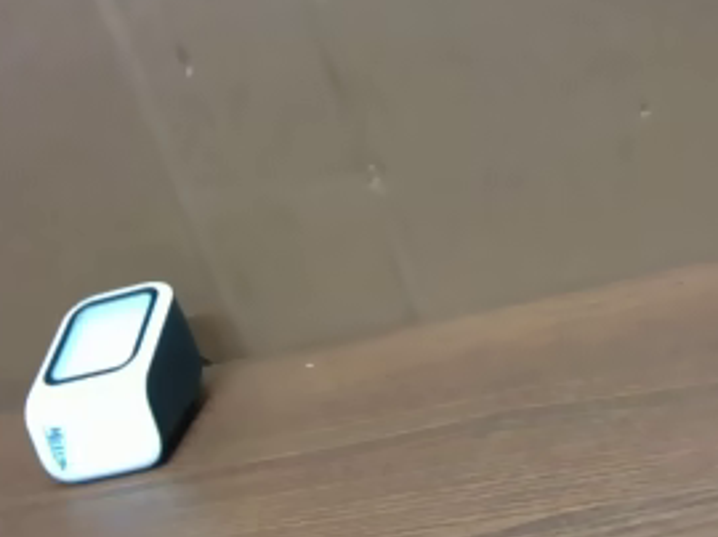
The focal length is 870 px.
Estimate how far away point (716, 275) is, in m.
0.588
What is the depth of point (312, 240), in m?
0.647
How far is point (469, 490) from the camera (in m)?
0.445
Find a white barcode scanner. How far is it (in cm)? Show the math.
Pixel: (113, 397)
Opposite edges: (26, 403), (200, 363)
Size in pixels = √((200 − 26)² + (403 − 363)²) = 179 px
Physical size ≈ 11.7 cm
Distance from the camera = focal length × physical size ÷ size in pixels = 870 × 11.7 ÷ 179 = 56.9 cm
